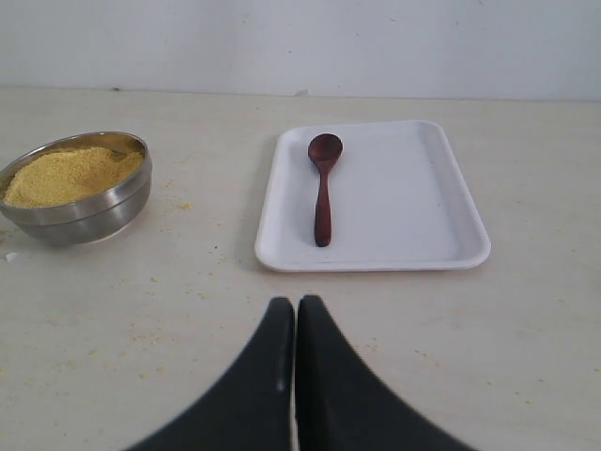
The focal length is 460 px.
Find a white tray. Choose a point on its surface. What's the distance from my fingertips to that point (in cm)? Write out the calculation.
Where the fingertips would meet: at (296, 328), depth: about 12.0 cm
White tray: at (406, 215), depth: about 43.7 cm
Forward = object depth - fingertip depth = 43.7 - 12.0 = 31.7 cm
Right of the fingertips: about 10.2 cm
Down from the fingertips: about -2.2 cm
Total distance = sqrt(forward^2 + right^2 + down^2) = sqrt(31.7^2 + 10.2^2 + (-2.2)^2) = 33.4 cm
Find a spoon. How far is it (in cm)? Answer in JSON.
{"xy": [326, 146], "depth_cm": 52.8}
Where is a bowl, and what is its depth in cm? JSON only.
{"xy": [88, 220], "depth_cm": 40.3}
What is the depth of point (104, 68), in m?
0.75
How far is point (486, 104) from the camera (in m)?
0.62
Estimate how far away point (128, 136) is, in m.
0.48
